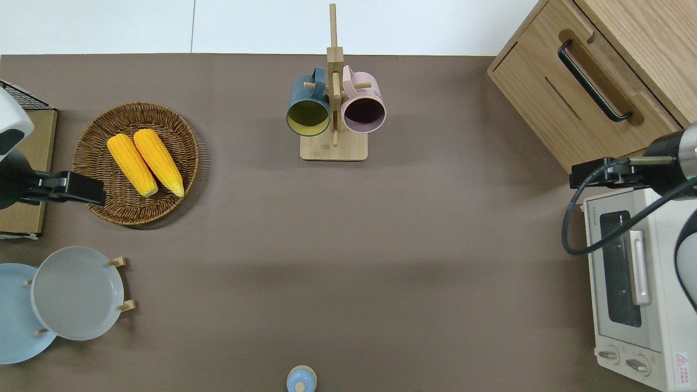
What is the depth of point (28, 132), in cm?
36.5
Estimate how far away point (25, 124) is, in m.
0.356
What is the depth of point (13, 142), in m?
0.360
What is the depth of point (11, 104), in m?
0.356
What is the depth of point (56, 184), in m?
0.431
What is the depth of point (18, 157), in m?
0.407
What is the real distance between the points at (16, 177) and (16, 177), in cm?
0.1
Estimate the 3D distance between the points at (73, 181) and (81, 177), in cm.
1.2
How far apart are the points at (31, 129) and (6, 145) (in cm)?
2.4
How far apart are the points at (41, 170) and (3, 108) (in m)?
0.120
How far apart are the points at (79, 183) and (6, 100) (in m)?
0.119
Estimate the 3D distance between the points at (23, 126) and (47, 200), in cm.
13.1
